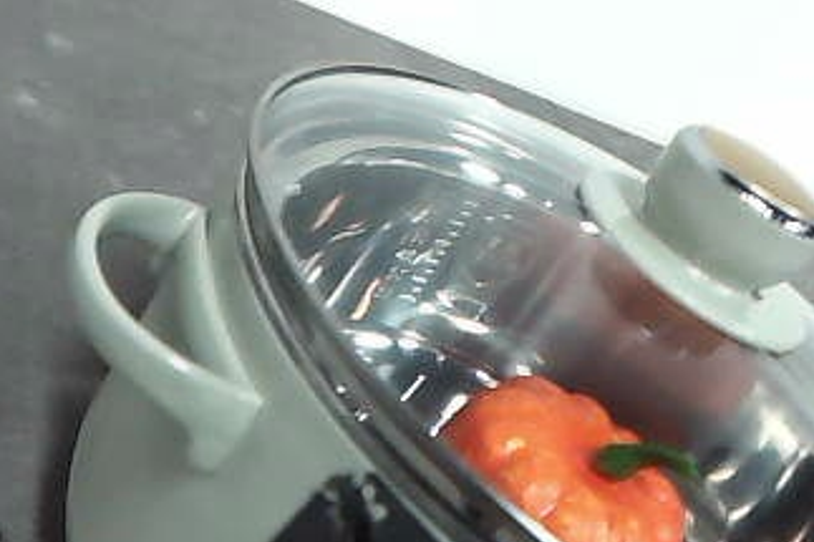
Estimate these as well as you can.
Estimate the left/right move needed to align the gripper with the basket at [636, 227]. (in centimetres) basket not found
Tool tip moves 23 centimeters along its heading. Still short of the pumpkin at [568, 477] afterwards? nope
